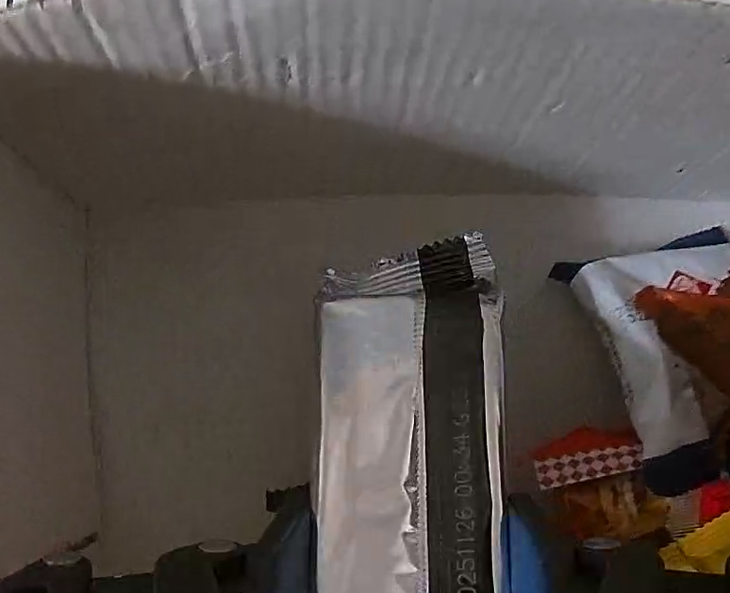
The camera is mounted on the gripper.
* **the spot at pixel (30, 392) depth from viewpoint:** 0.152 m.
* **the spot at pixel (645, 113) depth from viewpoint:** 0.154 m.
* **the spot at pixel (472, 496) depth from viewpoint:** 0.130 m.
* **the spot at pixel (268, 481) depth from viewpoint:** 0.199 m.
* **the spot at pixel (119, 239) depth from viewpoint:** 0.203 m.
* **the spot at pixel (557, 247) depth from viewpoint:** 0.211 m.
